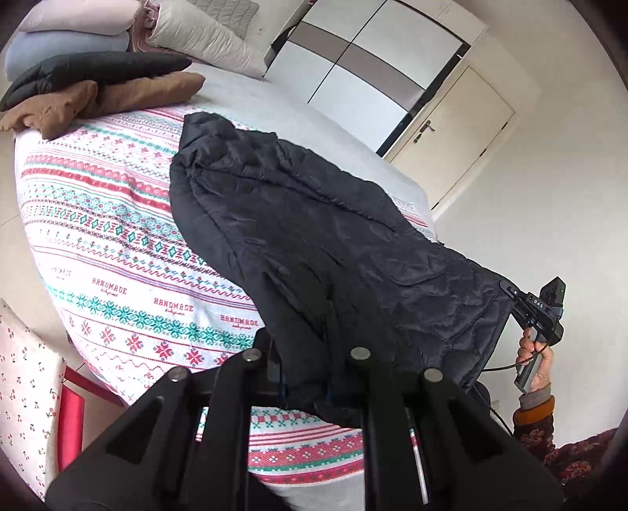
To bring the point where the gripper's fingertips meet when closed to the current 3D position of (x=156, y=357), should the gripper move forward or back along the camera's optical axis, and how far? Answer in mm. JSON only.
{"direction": "forward", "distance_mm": 31}

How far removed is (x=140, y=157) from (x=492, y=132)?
319.4 cm

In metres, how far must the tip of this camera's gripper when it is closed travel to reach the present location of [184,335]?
0.131

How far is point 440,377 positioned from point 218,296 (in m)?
0.220

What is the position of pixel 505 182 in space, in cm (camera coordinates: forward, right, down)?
(179.5, 206.9, -69.0)

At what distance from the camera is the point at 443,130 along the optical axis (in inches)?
88.25

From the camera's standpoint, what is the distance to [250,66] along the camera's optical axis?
47.51 inches

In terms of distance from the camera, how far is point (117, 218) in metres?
0.219

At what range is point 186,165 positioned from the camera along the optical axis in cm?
20.9

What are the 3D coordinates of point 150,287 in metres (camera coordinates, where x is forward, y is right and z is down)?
(0.197, -0.149, 0.037)

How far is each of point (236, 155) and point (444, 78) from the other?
243.3 centimetres

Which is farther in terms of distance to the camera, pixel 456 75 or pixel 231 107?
pixel 456 75

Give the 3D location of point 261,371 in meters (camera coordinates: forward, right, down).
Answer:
(0.077, -0.015, 0.043)

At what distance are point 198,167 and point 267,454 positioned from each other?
0.873 feet

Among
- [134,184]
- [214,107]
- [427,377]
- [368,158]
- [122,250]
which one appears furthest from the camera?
[368,158]

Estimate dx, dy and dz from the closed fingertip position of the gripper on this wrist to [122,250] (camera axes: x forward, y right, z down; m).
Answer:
(0.073, -0.192, -0.034)

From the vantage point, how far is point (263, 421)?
6.40 inches

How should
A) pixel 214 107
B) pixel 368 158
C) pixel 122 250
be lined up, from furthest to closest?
1. pixel 368 158
2. pixel 214 107
3. pixel 122 250

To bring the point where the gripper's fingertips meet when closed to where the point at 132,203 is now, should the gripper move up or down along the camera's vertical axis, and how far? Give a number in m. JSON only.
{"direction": "up", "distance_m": 0.093}

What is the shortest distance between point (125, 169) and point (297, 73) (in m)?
2.499

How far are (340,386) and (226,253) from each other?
4.81 inches

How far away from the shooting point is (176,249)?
0.803 feet

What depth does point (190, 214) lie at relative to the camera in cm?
17.9

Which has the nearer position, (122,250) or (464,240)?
(122,250)

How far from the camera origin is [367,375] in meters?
0.071

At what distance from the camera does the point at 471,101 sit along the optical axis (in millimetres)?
1901

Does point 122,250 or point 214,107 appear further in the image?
point 214,107
